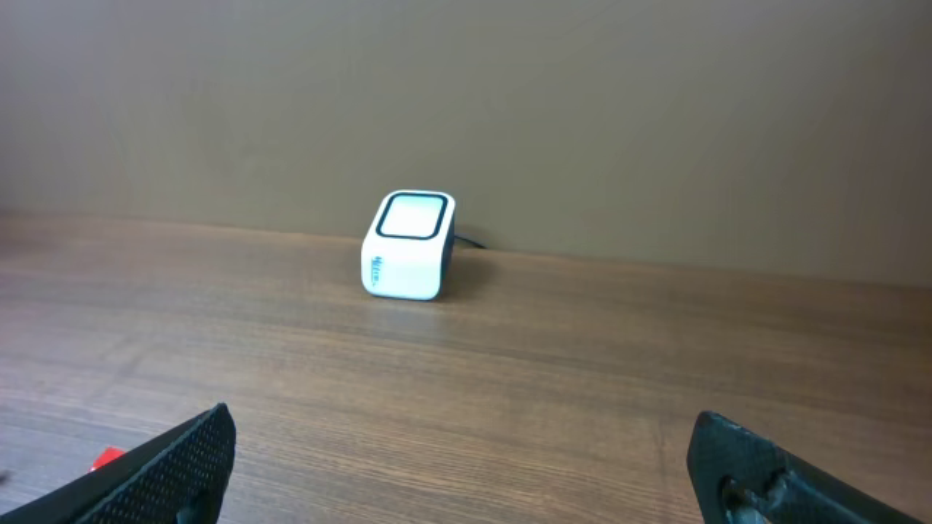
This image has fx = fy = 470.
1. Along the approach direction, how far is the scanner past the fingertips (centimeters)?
39.1 centimetres
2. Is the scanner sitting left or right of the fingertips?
Left
